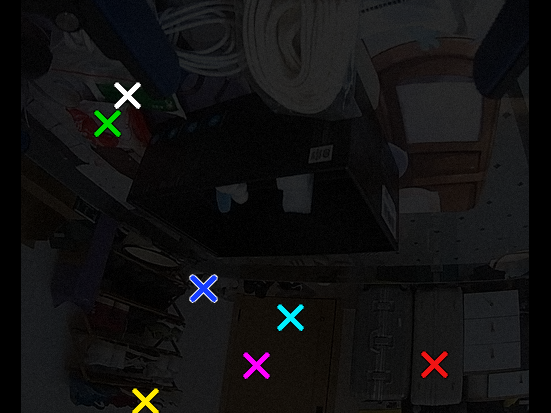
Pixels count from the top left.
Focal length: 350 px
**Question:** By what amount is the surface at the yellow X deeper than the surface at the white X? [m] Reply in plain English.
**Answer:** The offset in depth of the surface at the yellow X relative to the surface at the white X is 1.47 metres.

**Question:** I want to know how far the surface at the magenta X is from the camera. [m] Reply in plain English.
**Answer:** Along the camera's viewing axis, the surface at the magenta X is 2.61 metres out.

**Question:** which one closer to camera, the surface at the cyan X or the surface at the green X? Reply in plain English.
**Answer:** When the surface at the cyan X and the surface at the green X are compared by distance to the camera, the closer is the surface at the green X.

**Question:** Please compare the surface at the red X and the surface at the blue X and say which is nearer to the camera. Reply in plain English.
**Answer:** Between the surface at the red X and the surface at the blue X, the one that comes first in depth is the surface at the red X.

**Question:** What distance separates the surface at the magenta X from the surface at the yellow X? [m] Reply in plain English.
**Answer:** The surface at the magenta X and the surface at the yellow X are 1.09 metres apart.

